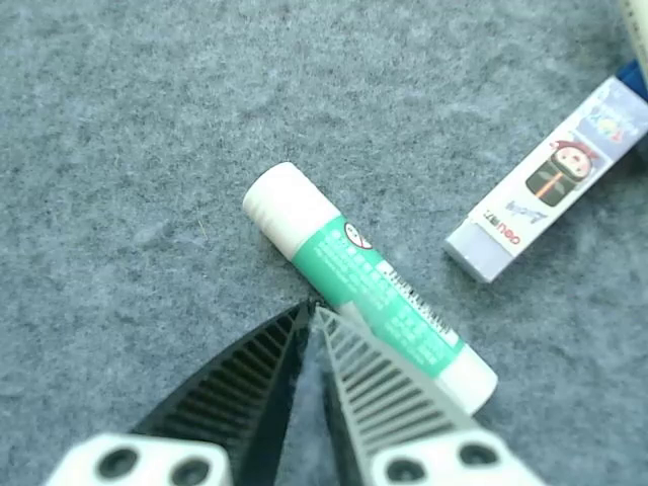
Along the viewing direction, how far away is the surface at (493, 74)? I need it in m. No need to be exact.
approx. 0.14 m

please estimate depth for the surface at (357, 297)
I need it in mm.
approx. 119 mm

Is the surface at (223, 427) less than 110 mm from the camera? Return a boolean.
true

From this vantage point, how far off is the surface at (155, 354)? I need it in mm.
approx. 142 mm

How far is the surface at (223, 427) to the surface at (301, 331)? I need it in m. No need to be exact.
approx. 0.04 m

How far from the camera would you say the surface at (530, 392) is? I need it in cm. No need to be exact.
approx. 13 cm

